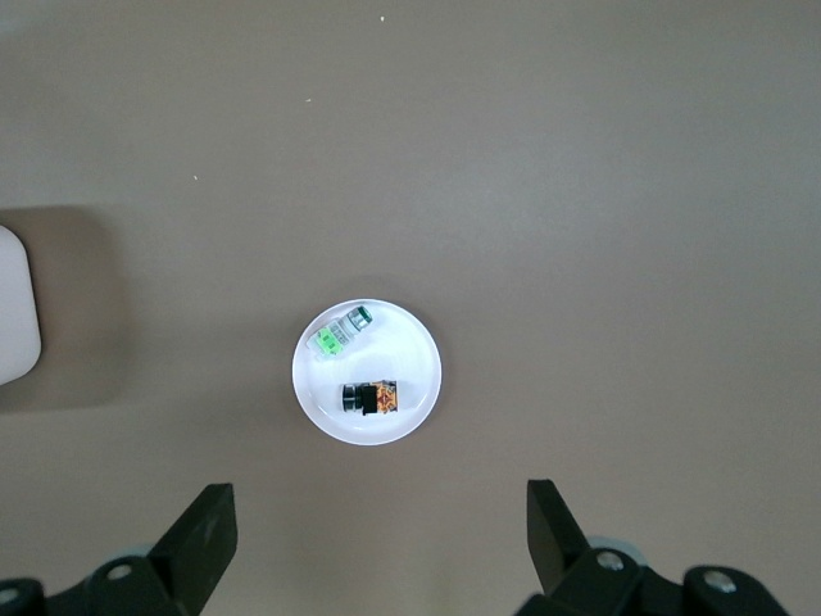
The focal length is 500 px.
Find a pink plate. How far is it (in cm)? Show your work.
Location: (417, 353)
Edge pixels: (291, 372), (441, 372)
Span in pixels = 441 - 291 = 150 px
Actual span ~ 18.6 cm
Distance from the camera = focal length * actual span / span in pixels = 500 * 18.6 / 150 = 62.0 cm
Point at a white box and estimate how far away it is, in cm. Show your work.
Location: (16, 308)
Edge pixels: (21, 241), (21, 377)
Span in pixels = 377 - 241 = 136 px
Actual span ~ 16.8 cm
Distance from the camera = focal length * actual span / span in pixels = 500 * 16.8 / 136 = 61.8 cm
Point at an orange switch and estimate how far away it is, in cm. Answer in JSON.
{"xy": [370, 399], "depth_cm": 60.6}
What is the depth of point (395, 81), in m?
0.59
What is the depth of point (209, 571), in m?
0.13
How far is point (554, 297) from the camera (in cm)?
61.7
